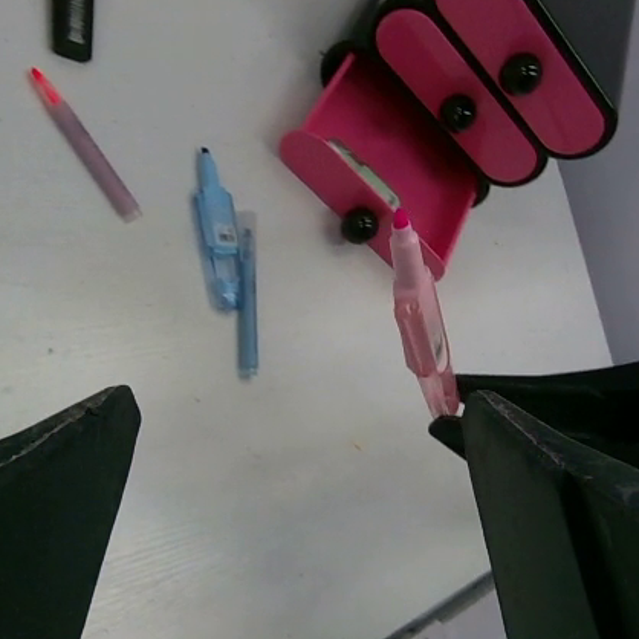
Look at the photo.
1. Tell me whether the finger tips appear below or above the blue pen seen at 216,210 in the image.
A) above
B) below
B
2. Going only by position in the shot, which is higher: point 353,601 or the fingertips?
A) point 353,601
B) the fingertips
B
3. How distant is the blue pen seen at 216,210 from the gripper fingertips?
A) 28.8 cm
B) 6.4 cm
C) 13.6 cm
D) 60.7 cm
A
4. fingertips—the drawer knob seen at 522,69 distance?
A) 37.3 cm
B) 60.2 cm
A
